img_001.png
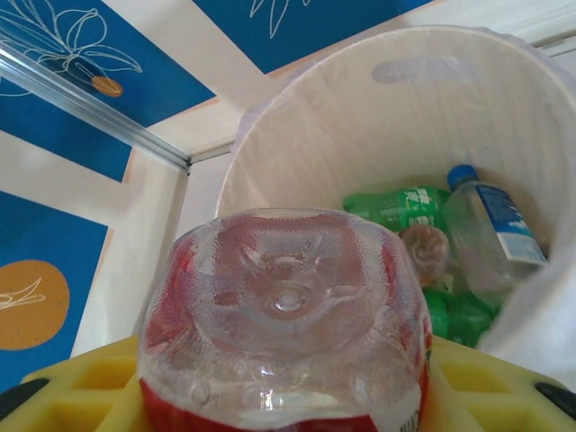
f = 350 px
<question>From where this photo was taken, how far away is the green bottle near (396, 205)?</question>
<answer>39.8 centimeters.</answer>
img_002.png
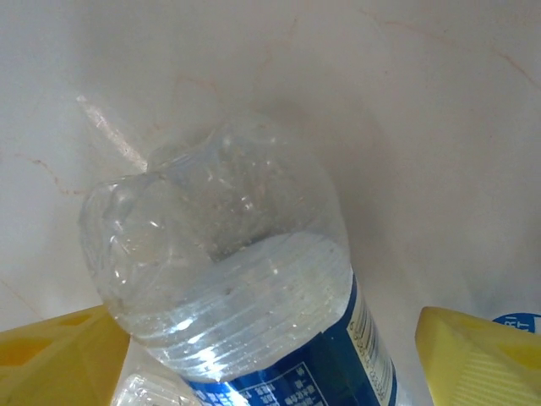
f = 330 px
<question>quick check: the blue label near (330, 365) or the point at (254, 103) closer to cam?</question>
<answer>The blue label near (330, 365).</answer>
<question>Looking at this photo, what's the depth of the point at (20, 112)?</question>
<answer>10.8 centimeters.</answer>
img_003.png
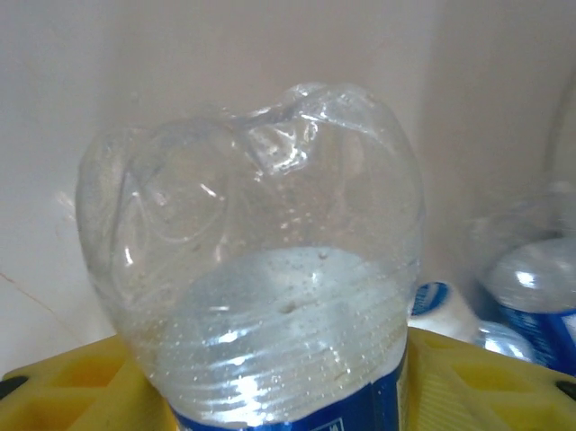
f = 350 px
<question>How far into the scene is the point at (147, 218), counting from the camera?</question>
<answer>18.1 centimeters.</answer>
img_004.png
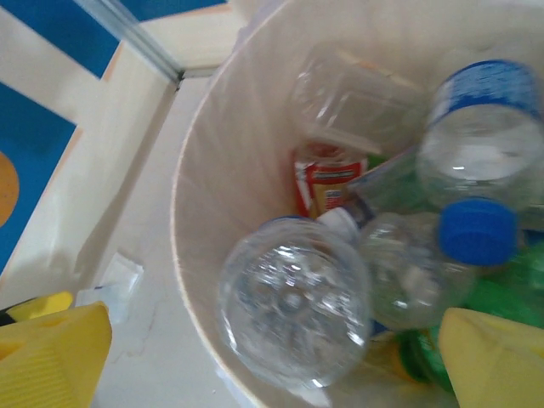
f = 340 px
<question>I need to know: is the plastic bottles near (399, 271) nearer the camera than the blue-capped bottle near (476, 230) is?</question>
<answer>No.</answer>
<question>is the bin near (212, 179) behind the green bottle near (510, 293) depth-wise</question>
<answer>Yes.</answer>
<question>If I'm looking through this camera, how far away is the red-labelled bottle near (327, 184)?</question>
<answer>26.2 centimeters.</answer>
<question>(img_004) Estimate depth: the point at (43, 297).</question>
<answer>39.2 centimeters.</answer>
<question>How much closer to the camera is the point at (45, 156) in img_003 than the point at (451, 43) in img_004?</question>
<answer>4.7 centimeters.</answer>
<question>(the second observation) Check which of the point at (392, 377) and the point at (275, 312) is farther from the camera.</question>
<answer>The point at (392, 377).</answer>
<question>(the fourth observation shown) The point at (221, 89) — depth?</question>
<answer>20.8 centimeters.</answer>
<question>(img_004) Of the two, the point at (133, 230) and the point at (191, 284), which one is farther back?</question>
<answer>The point at (133, 230).</answer>
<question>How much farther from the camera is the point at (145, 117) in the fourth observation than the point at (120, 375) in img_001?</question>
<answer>72.1 centimeters.</answer>
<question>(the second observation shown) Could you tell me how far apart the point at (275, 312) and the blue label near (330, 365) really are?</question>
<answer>1.9 centimeters.</answer>
